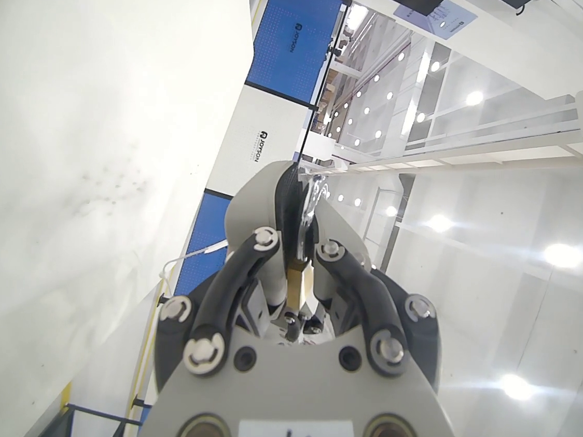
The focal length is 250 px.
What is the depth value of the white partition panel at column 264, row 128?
300.7 cm
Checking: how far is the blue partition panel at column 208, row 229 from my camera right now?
299.8 cm
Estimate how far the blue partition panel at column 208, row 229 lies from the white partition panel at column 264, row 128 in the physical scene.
141.0 cm
